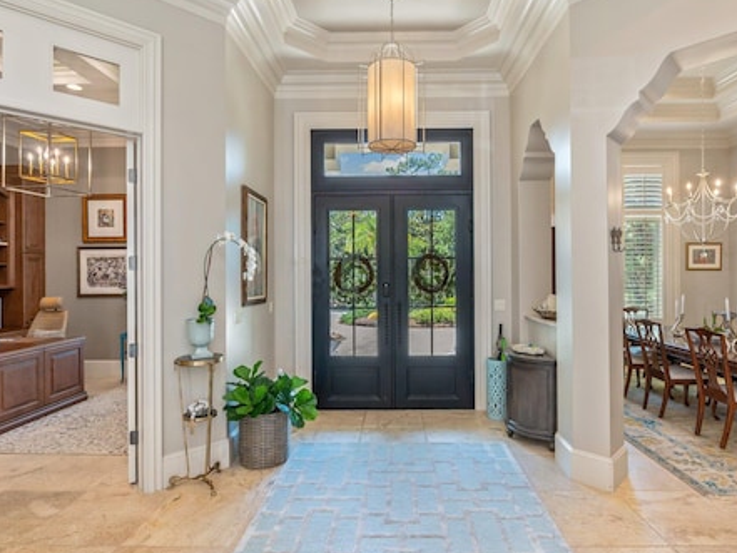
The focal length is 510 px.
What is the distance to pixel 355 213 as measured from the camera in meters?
5.24

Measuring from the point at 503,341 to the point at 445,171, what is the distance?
5.97 ft

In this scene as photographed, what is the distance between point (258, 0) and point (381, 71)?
1.08m

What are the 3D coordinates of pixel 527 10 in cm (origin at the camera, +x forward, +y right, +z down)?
(381, 121, -201)

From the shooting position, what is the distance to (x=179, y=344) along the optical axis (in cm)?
353

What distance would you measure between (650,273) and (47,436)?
7313 mm

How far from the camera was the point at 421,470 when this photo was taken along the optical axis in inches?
144

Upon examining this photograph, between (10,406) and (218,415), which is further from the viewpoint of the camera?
(10,406)

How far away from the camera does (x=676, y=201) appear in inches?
271

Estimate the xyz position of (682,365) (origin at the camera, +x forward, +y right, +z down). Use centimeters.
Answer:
(500, 318, 90)

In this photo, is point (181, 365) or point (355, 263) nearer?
point (181, 365)

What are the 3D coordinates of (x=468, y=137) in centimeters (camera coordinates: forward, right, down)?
(519, 103, -142)

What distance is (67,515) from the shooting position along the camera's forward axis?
10.3 feet

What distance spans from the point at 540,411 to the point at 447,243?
1927 millimetres

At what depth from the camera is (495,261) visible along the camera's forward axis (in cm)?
507

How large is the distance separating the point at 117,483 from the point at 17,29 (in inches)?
113

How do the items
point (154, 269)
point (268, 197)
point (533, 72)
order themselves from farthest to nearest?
point (268, 197), point (533, 72), point (154, 269)

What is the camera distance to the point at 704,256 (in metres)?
6.82

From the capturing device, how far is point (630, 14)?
10.2 ft

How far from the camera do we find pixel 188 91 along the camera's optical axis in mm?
3554

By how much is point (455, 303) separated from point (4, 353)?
423 centimetres

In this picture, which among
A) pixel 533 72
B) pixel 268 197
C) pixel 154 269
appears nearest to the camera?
pixel 154 269

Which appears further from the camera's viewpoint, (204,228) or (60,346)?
(60,346)
